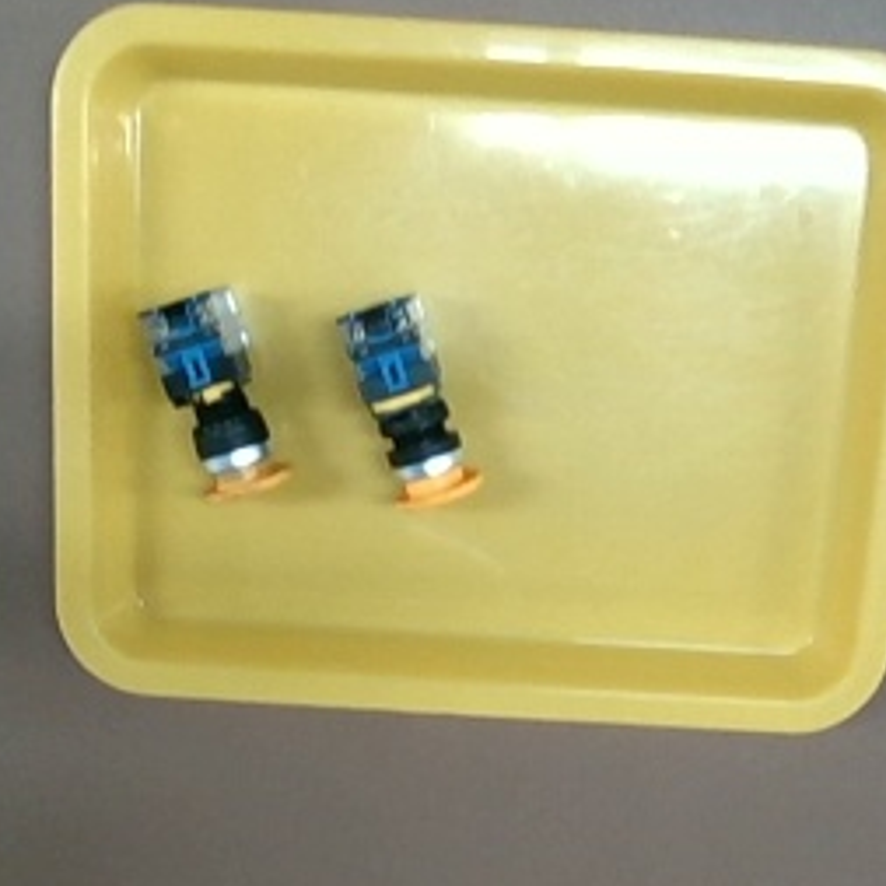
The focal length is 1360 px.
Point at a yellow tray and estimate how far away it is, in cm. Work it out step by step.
Location: (663, 243)
Edges: (465, 713), (509, 28)
Span in pixels = sqrt((509 - 465)^2 + (713 - 28)^2) = 686 px
Physical span: about 26.3 cm
Depth = focal length * physical span / span in pixels = 1360 * 26.3 / 686 = 52.1 cm
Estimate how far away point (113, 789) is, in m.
0.582
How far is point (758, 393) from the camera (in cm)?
54.3
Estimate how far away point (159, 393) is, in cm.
54.4
